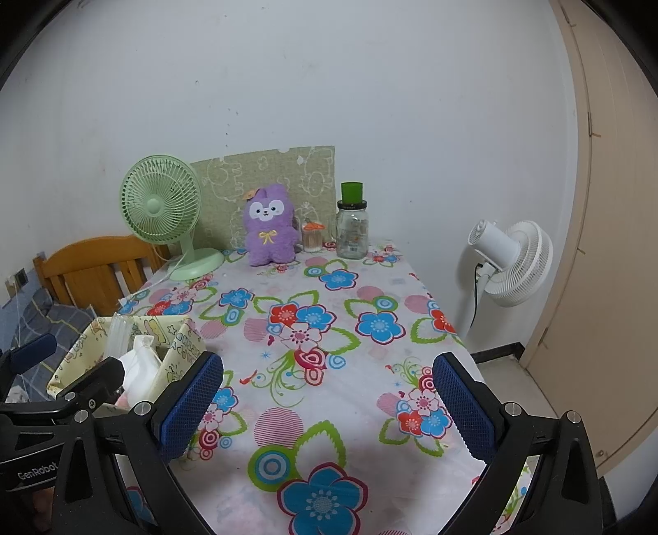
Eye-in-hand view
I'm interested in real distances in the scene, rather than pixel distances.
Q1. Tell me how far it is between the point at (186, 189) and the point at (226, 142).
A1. 23.3 centimetres

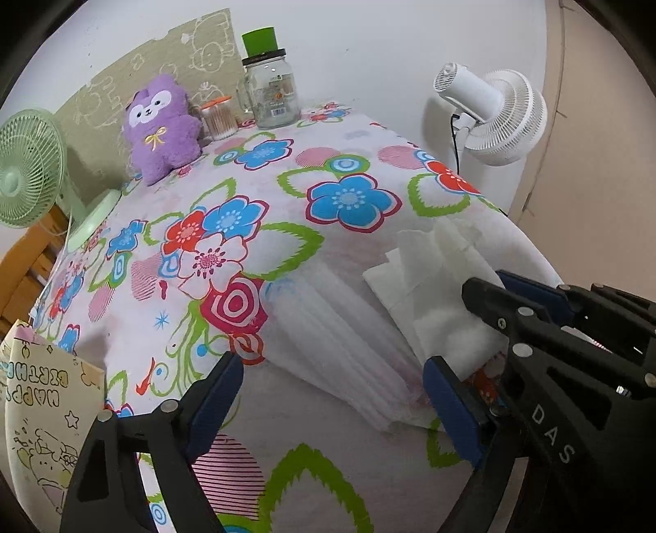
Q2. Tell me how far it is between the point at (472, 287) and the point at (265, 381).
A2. 12.4 centimetres

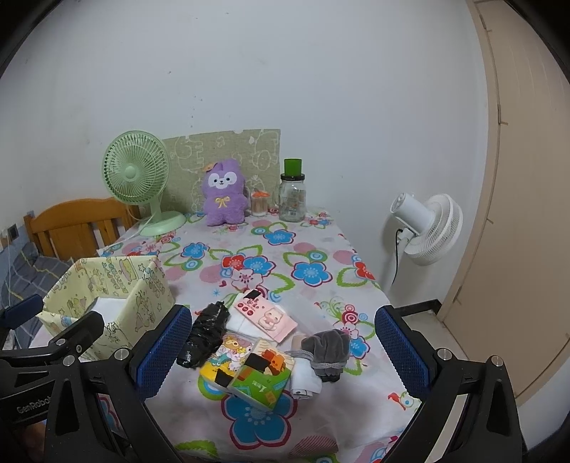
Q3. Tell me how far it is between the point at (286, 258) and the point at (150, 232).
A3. 44.5 centimetres

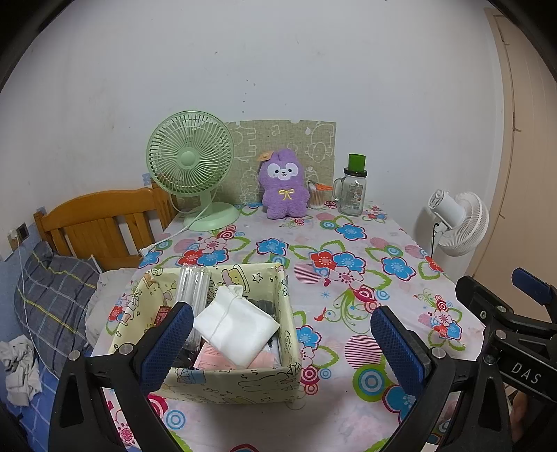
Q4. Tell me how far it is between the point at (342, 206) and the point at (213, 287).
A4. 48.8 centimetres

